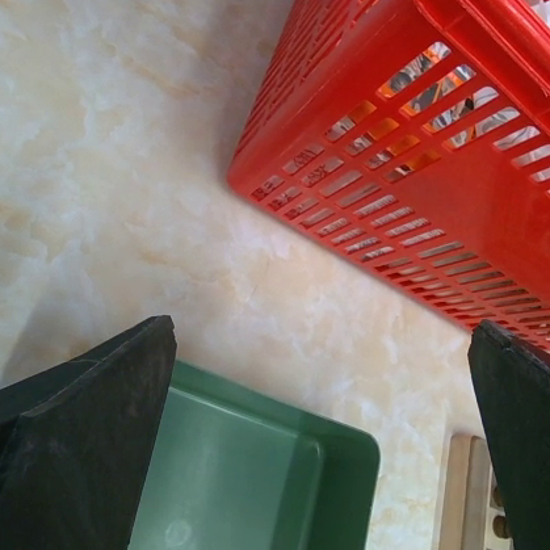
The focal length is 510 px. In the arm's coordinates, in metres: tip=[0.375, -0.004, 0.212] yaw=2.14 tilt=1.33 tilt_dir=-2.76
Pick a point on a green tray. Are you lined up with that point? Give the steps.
Green tray: pixel (260, 486)
Going straight down, the gripper lands at: (119, 404)
Error right in the image ~ 0.097 m
Error up in the image ~ -0.044 m
Image right, in the arm's axes = (cos(yaw), sin(yaw)) = (cos(2.14), sin(2.14)) = (-0.539, 0.842)
Image up, in the arm's axes = (-sin(yaw), cos(yaw)) = (-0.842, -0.539)
Move = error right * image right + error up * image up = 0.097 * (-0.539, 0.842) + (-0.044) * (-0.842, -0.539) = (-0.015, 0.105) m
Target = tip + move = (0.375, -0.004) + (-0.015, 0.105) = (0.360, 0.101) m
Distance to move = sqrt((-0.015)**2 + 0.105**2) = 0.106 m
Lined up (within 0.02 m)? 0.106 >= 0.02, so no
